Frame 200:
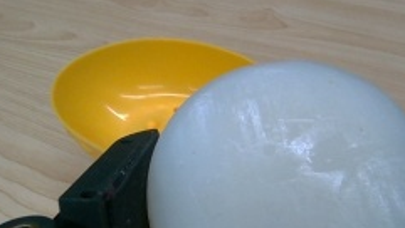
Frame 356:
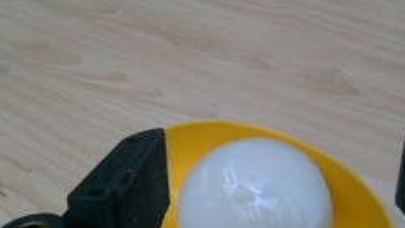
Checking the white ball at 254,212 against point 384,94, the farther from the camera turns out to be point 384,94.
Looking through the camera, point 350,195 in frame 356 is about 0.151 m away.
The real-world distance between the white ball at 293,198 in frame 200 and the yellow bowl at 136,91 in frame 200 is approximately 0.160 m.
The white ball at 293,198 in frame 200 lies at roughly 0.069 m from the camera.
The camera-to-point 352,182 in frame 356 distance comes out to 0.150 m.
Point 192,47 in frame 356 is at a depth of 0.308 m.
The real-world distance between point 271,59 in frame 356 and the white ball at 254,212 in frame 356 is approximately 0.169 m.
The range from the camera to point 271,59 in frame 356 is 0.283 m.
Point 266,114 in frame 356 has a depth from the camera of 0.250 m.
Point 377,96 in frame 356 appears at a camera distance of 0.242 m.
